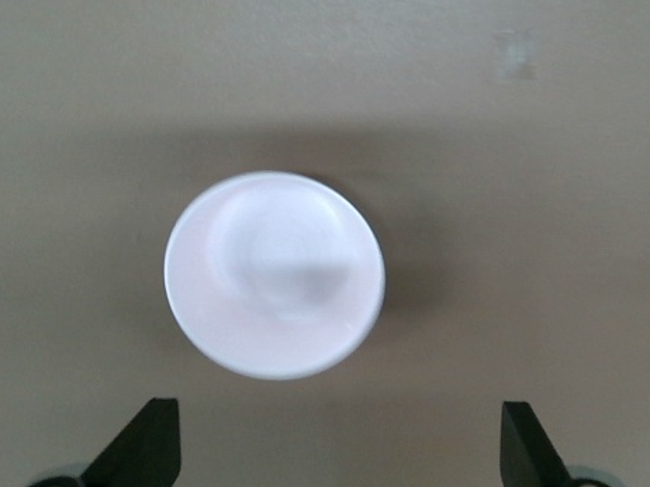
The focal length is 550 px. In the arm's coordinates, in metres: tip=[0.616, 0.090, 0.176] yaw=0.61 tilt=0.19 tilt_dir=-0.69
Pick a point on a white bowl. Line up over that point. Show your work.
White bowl: at (275, 269)
Going straight down, the gripper lands at: (344, 230)
Offset right in the picture: about -0.044 m
Offset up in the picture: about -0.025 m
Picture right, in the arm's axes = (cos(yaw), sin(yaw)) = (cos(0.61), sin(0.61)) = (0.820, 0.573)
Picture up, in the arm's axes = (-sin(yaw), cos(yaw)) = (-0.573, 0.820)
Move = offset right * picture right + offset up * picture up = -0.044 * (0.820, 0.573) + (-0.025) * (-0.573, 0.820) = (-0.022, -0.046) m
Target = tip + move = (0.616, 0.090) + (-0.022, -0.046) = (0.594, 0.044) m
Length of the move = sqrt((-0.022)^2 + (-0.046)^2) = 0.051 m
Already lined up (within 0.02 m)? 0.051 >= 0.02, so no
